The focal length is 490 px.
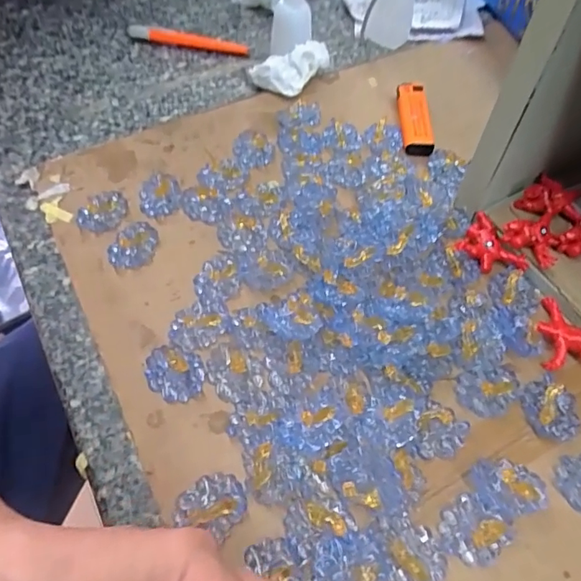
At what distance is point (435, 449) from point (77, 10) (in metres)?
0.542

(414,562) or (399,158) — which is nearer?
(414,562)

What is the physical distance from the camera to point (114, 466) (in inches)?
10.68

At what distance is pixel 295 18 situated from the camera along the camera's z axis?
42.2cm

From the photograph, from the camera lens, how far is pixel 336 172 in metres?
0.384

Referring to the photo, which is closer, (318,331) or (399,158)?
(318,331)

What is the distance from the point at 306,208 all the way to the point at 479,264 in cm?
12.4

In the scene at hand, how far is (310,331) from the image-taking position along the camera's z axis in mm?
294

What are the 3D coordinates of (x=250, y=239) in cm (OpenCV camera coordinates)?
(-2.8, -3.6, 34.7)

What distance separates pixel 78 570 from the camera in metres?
0.162

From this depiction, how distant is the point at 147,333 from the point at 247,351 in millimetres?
64

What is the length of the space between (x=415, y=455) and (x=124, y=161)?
30.0 cm

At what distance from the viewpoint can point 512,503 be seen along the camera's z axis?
9.76 inches

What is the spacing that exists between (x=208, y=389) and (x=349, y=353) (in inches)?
3.40

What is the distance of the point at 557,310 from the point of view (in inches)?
12.43

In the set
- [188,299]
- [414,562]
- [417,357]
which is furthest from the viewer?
[188,299]

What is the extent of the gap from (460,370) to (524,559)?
101 millimetres

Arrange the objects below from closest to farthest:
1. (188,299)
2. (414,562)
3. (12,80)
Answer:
(414,562) → (188,299) → (12,80)

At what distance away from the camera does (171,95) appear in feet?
1.478

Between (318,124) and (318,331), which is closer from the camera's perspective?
(318,331)

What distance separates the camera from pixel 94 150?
391 mm

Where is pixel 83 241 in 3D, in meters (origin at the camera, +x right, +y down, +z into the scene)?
(-0.147, -0.035, 0.350)

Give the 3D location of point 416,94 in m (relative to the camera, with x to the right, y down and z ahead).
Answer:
(0.110, -0.170, 0.430)
